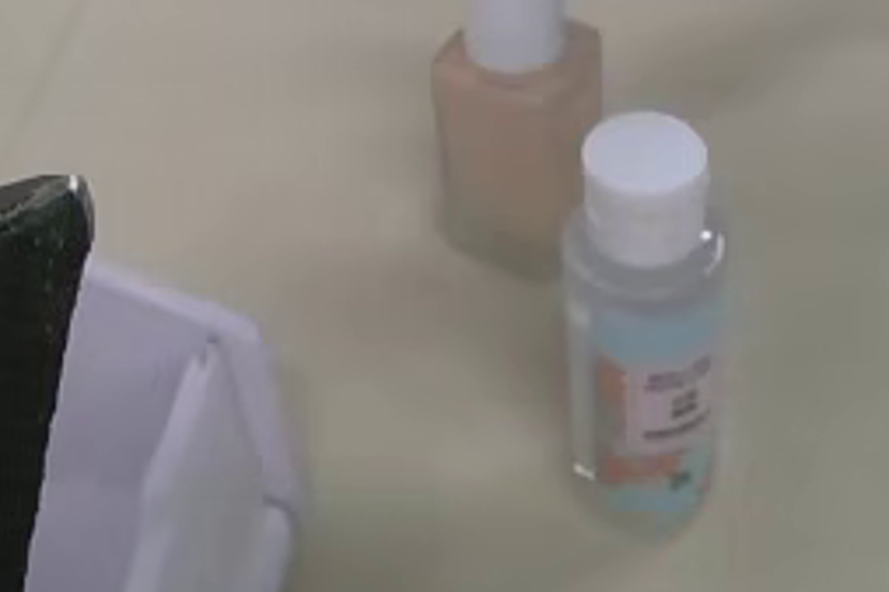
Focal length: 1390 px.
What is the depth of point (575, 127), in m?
0.35
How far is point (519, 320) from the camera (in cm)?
35.7
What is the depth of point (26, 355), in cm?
8.9
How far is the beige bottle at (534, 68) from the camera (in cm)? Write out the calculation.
Actual size ≈ 4.1 cm
Edges: (435, 68), (600, 68)
Apparent size = 600 - 435 = 165 px
Distance from the camera = focal length × actual size / apparent size = 1390 × 4.1 / 165 = 34.5 cm
